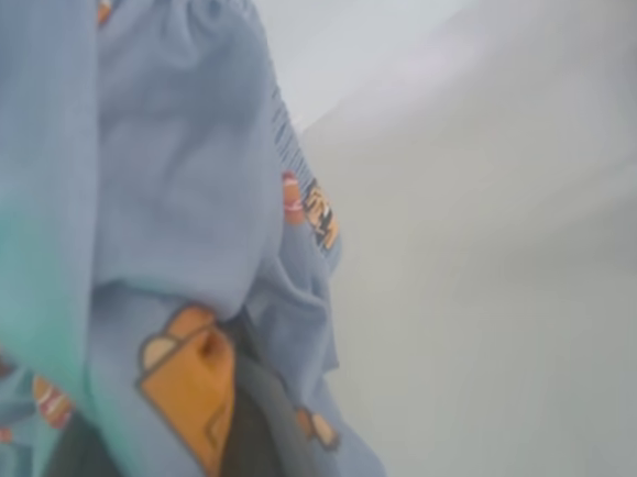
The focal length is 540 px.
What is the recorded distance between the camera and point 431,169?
73.7cm

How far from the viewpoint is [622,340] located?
868 mm

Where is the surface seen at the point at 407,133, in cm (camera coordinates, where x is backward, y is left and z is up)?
(-73.4, -11.0, 13.5)

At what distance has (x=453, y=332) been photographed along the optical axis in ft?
2.077

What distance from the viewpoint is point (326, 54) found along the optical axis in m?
0.257

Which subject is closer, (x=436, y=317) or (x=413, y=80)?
(x=436, y=317)

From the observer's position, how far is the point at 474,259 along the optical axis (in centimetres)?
71.4

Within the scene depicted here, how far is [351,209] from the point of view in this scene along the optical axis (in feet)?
1.974

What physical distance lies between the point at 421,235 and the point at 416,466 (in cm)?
25.6

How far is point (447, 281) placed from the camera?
663 millimetres

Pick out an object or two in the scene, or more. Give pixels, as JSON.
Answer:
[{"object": "clothes", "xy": [21, 161]}]

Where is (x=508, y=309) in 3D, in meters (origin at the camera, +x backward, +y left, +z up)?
(-0.719, -0.222, -0.086)

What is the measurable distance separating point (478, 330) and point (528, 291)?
138 mm

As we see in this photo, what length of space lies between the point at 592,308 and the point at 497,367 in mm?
267

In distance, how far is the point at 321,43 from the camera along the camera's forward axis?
246mm

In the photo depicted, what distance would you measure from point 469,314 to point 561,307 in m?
0.201
